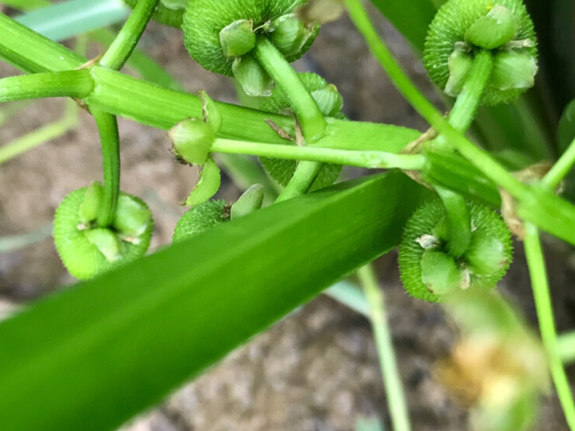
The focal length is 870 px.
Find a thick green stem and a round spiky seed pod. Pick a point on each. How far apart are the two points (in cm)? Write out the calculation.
Thick green stem: at (390, 377), depth ≈ 19.3 cm
Round spiky seed pod: at (483, 32), depth ≈ 10.5 cm
Gap in the image plane ≈ 5.5 cm
Depth gap = 19.3 − 10.5 = 8.8 cm
Distance = √(gap in the image plane² + depth gap²) = √(5.5² + 8.8²) = 10.4 cm
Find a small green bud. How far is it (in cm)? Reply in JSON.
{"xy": [505, 412], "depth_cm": 9.9}
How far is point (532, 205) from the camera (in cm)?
10.0
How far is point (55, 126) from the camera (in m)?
0.234
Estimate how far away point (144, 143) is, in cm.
22.8
